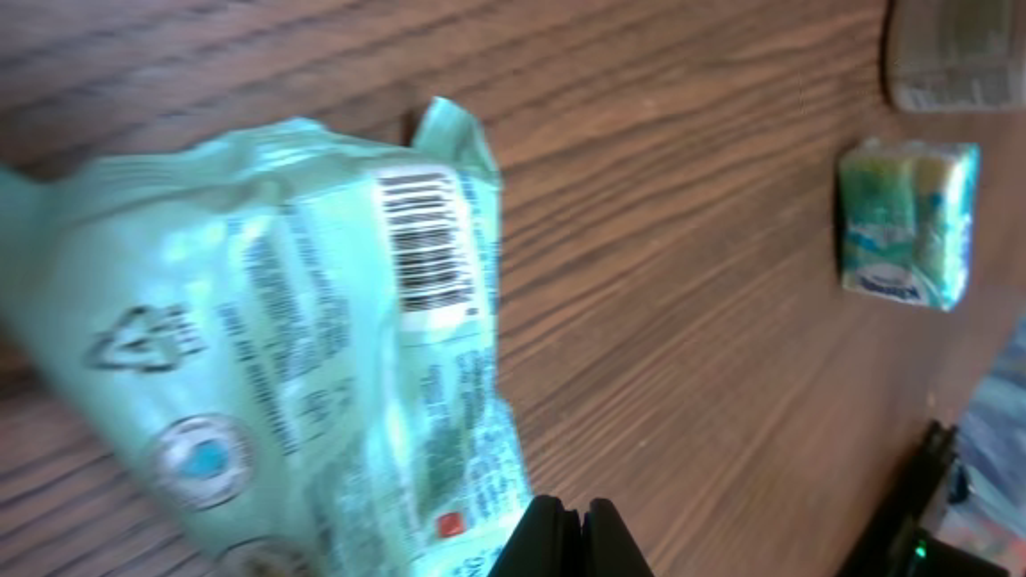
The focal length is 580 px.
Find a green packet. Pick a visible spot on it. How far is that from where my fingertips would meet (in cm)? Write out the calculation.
Where the fingertips would meet: at (565, 526), depth ~ 9.5 cm
Green packet: at (305, 358), depth ~ 8.9 cm
Forward = object depth - fingertip depth = 8.9 - 9.5 = -0.6 cm
Right of the fingertips ~ -4.0 cm
Down from the fingertips ~ -2.8 cm
Total distance = sqrt(forward**2 + right**2 + down**2) = sqrt((-0.6)**2 + (-4.0)**2 + (-2.8)**2) = 4.9 cm
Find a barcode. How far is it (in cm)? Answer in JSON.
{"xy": [430, 241], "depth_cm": 10.4}
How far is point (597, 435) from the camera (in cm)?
18.9
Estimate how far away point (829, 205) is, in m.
0.27
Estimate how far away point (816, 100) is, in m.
0.24
